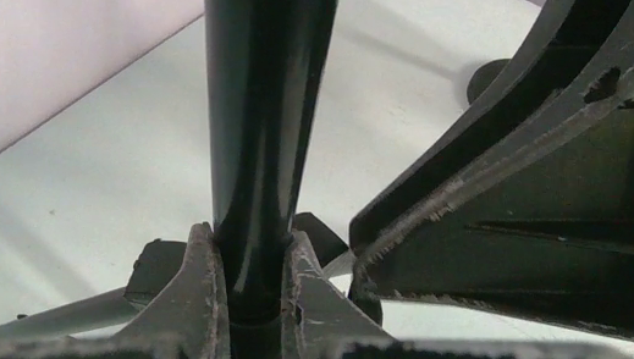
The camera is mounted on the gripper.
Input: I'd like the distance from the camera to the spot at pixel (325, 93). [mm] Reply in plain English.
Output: In camera coordinates, the spot at pixel (325, 93) has a depth of 561 millimetres.
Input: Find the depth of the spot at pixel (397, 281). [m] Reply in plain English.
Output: From the lens, the spot at pixel (397, 281) is about 0.146 metres away.
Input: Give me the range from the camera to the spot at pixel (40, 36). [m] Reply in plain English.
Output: The distance between the lens and the spot at pixel (40, 36) is 0.433 metres.
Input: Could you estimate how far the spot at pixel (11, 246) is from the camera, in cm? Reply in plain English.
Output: The spot at pixel (11, 246) is at a depth of 41.0 centimetres.
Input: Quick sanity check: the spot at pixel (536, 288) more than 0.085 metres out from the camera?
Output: Yes
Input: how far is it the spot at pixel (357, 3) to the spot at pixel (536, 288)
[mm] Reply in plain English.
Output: Between the spot at pixel (357, 3) and the spot at pixel (536, 288), the distance is 570 millimetres.
